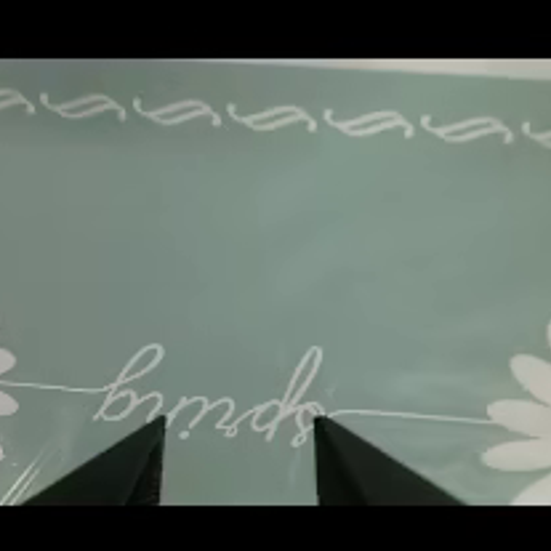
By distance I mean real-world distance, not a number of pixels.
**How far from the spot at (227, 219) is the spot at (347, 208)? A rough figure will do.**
5 centimeters

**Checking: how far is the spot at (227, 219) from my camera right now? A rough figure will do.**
24 centimeters

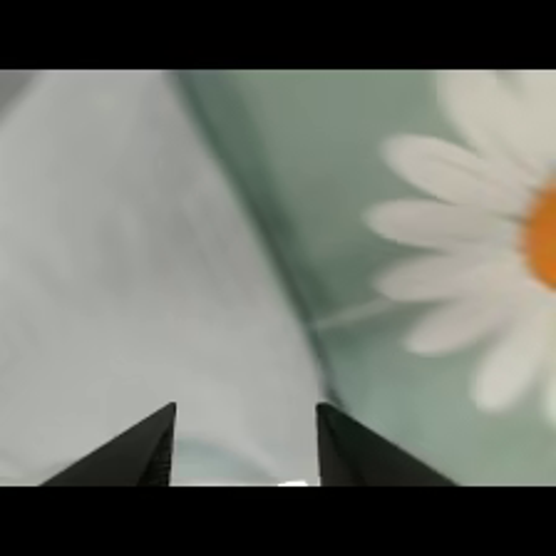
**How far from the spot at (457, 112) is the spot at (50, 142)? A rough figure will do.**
17 centimeters

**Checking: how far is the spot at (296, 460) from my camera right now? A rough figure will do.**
23 centimeters

